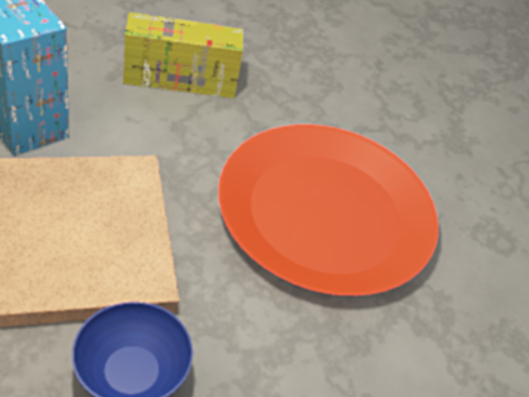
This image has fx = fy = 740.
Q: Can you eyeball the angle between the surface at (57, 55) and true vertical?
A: 0°
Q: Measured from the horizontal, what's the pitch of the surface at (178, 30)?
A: 0°
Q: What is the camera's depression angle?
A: 47°
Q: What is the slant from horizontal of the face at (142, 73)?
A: 90°
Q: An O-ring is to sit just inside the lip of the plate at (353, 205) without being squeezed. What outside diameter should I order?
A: 25.3 cm
